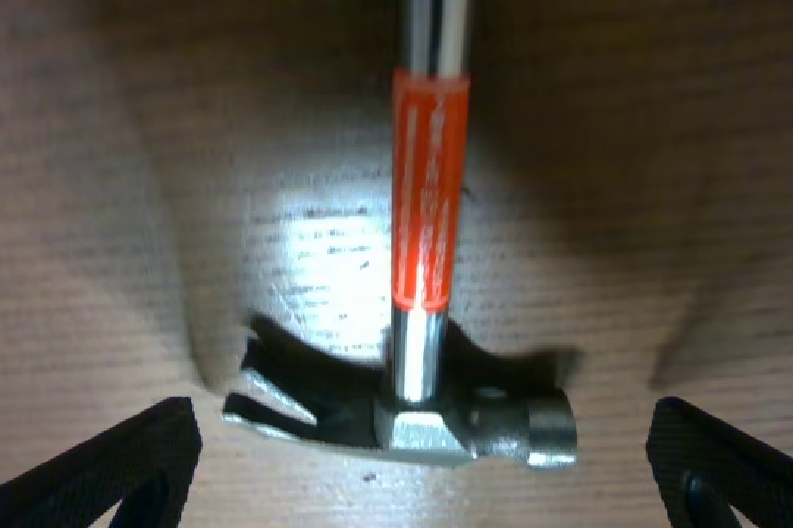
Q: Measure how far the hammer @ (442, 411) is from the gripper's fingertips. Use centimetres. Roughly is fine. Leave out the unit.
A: 1
